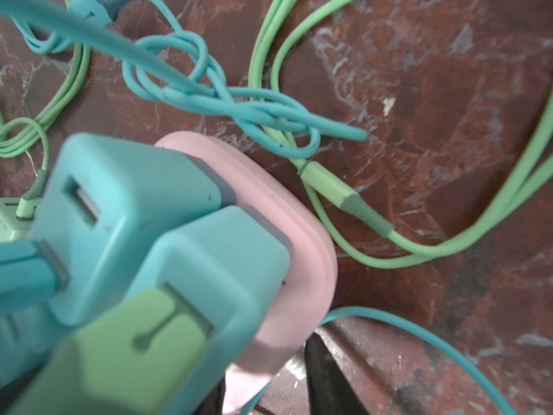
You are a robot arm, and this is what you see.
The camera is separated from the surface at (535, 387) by 9.2 cm.
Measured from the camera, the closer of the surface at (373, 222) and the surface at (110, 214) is the surface at (110, 214).
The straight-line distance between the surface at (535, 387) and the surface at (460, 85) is 10.8 cm.
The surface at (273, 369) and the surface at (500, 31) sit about 14.0 cm from each other.
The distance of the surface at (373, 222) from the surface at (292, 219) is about 3.7 cm.
